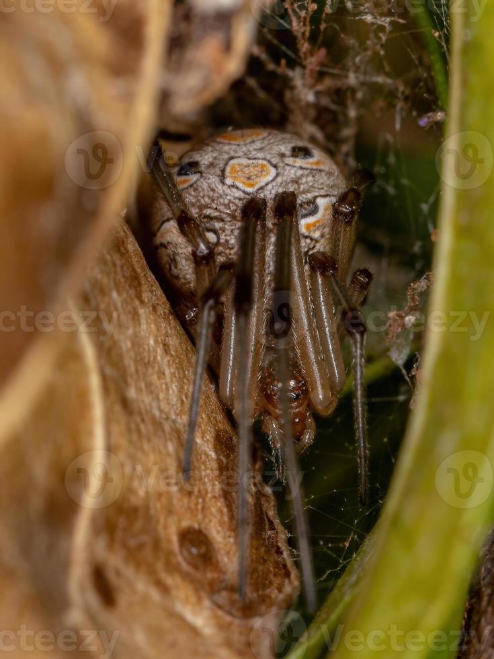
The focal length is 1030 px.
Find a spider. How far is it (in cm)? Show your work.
Pixel: (265, 293)
Edges: (241, 132), (312, 606)
Size in the image = √((312 - 241)² + (606 - 132)²) = 479 px
Physical size ≈ 1.9 cm
Depth = focal length × physical size / size in the image = 1030 × 1.9 / 479 = 4.1 cm
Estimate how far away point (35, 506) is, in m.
0.028
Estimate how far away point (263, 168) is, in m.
0.042
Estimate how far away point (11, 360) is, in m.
0.026
